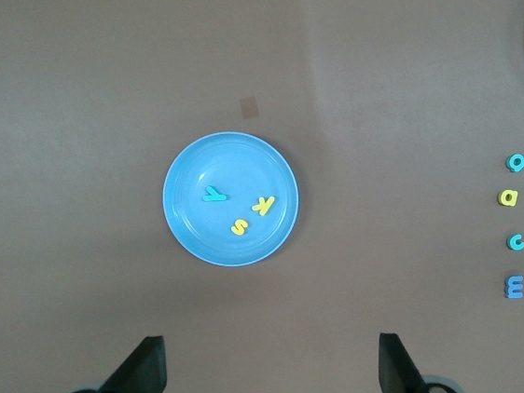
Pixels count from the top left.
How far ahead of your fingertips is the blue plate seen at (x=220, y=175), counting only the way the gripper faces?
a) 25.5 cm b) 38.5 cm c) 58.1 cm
b
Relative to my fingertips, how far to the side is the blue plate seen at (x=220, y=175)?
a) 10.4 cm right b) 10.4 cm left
b
